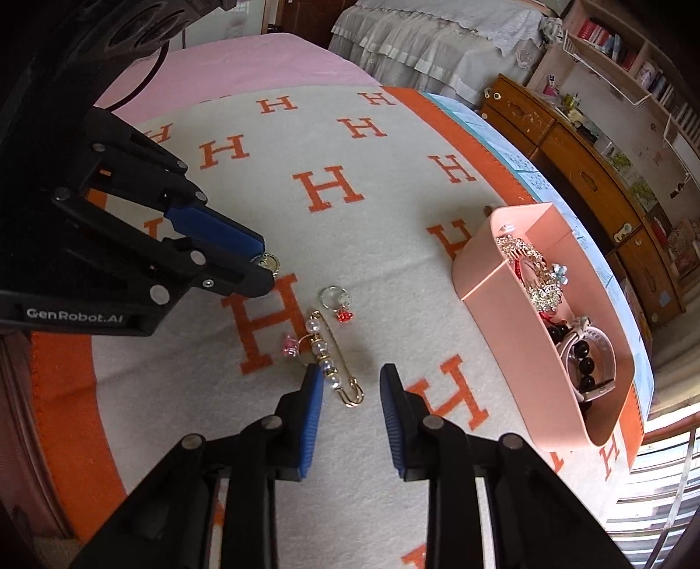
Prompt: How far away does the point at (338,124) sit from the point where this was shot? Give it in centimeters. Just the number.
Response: 24.4

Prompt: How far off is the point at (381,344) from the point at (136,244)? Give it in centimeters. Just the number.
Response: 12.5

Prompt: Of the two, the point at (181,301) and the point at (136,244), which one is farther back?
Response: point at (181,301)

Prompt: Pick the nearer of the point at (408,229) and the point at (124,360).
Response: point at (124,360)

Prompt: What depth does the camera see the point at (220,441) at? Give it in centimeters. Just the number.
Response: 6.8

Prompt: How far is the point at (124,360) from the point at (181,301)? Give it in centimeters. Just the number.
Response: 5.1

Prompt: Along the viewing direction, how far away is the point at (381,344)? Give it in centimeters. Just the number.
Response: 14.4

